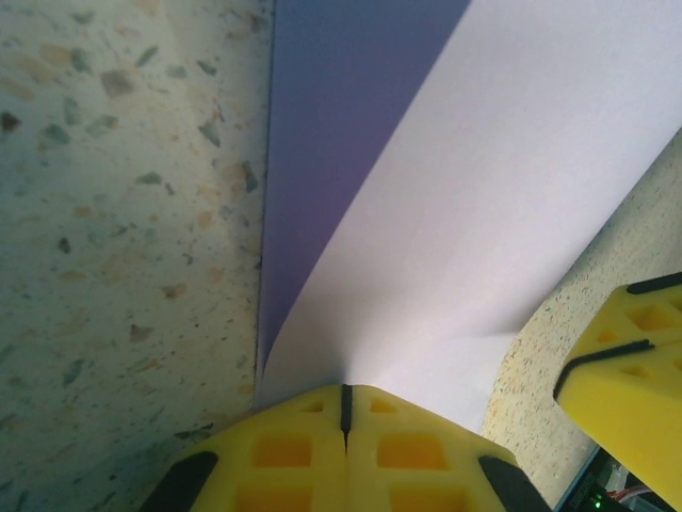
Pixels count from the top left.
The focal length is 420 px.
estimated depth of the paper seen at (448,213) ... 0.099 meters
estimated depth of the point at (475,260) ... 0.115 meters
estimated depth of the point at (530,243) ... 0.140 meters
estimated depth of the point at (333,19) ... 0.062 meters
